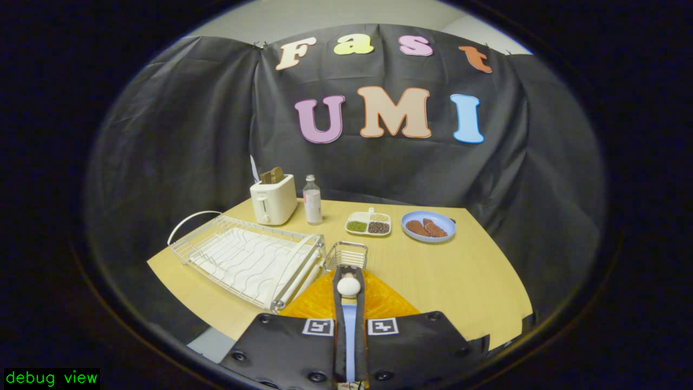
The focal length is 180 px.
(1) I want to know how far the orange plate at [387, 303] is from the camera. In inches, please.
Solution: 3.4 inches
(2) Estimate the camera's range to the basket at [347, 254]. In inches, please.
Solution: 18.1 inches
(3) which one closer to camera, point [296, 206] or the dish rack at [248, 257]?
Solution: The dish rack at [248, 257]
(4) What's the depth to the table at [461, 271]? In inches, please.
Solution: 14.3 inches
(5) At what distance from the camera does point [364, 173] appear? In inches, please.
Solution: 34.0 inches
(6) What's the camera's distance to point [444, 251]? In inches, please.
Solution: 17.7 inches
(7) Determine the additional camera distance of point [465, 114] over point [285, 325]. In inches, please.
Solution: 21.6 inches
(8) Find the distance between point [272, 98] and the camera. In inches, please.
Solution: 32.0 inches
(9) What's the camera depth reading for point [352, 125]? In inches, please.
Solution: 30.8 inches
